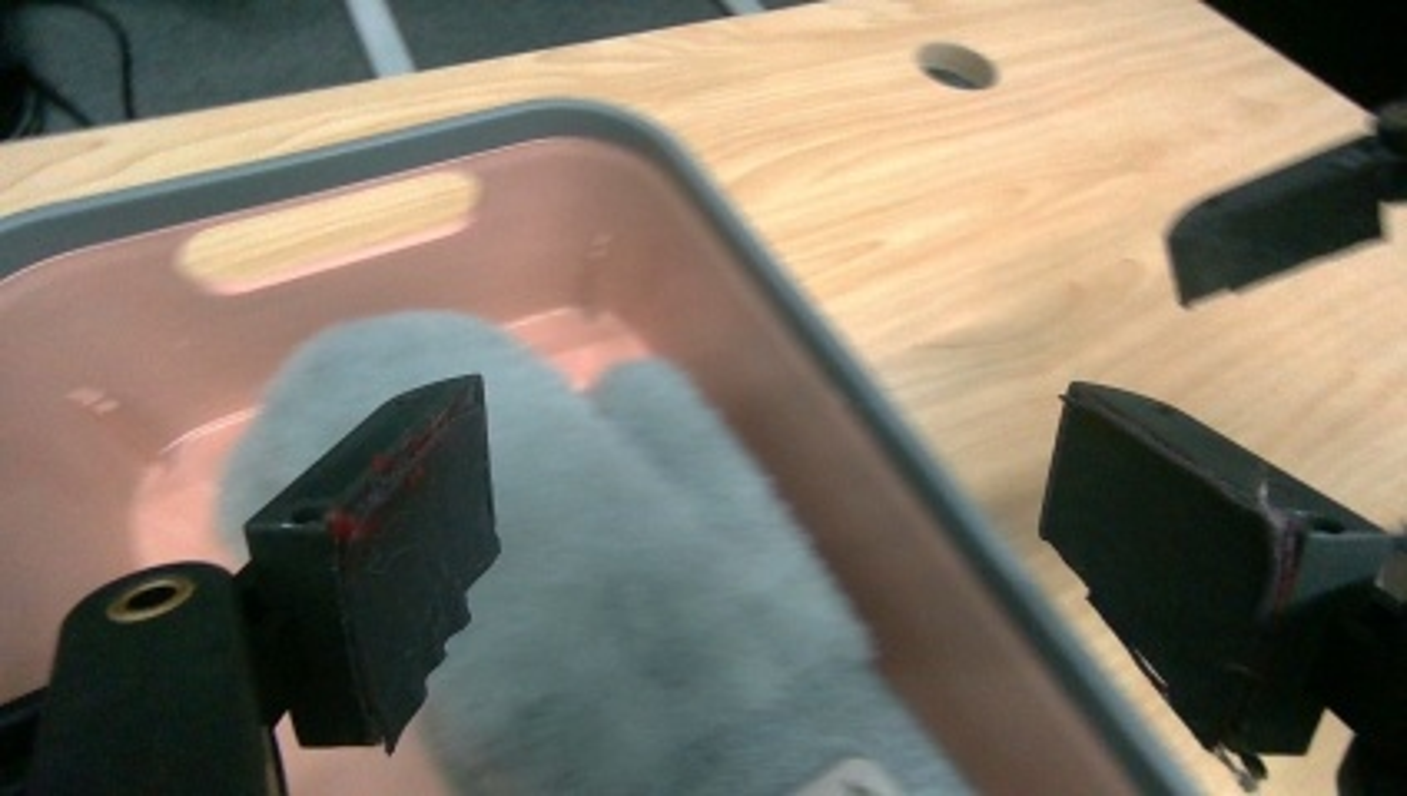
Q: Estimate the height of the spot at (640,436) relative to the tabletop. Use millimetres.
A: 48 millimeters
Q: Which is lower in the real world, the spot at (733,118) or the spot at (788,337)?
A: The spot at (733,118)
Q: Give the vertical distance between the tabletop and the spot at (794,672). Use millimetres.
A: 54 millimeters
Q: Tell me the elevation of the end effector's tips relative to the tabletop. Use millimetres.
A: 129 millimeters
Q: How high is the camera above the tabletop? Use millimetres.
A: 226 millimeters
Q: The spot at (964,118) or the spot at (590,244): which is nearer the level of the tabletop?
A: The spot at (964,118)
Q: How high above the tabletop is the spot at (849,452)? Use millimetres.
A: 70 millimeters
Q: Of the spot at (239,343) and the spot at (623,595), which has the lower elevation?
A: The spot at (239,343)
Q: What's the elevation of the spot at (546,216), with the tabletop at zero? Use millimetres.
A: 49 millimeters
